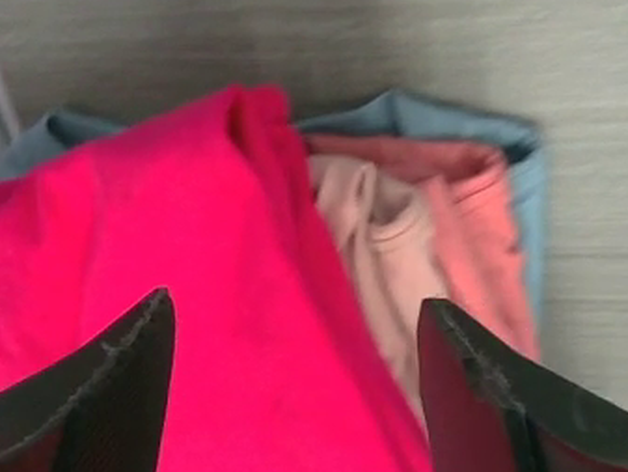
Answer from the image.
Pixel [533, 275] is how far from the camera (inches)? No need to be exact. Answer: 12 inches
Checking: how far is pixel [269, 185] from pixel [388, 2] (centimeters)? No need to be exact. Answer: 9 centimeters
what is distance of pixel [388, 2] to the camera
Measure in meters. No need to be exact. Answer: 0.27 meters
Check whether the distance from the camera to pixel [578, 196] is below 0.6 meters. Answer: yes
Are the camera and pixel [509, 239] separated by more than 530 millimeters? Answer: no
